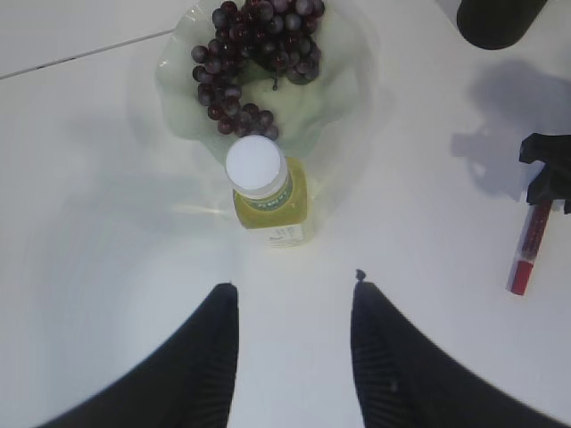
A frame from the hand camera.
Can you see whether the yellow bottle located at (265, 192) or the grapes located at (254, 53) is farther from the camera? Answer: The grapes, by depth.
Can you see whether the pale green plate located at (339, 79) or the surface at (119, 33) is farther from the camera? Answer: The surface at (119, 33), by depth.
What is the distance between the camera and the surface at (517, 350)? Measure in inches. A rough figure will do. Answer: Close to 17 in.
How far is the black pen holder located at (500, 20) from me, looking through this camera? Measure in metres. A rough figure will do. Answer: Its depth is about 0.46 m.
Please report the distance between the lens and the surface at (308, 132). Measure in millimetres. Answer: Somewhere near 493 mm.
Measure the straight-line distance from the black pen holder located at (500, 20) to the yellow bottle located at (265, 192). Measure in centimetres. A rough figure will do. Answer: Approximately 34 cm.
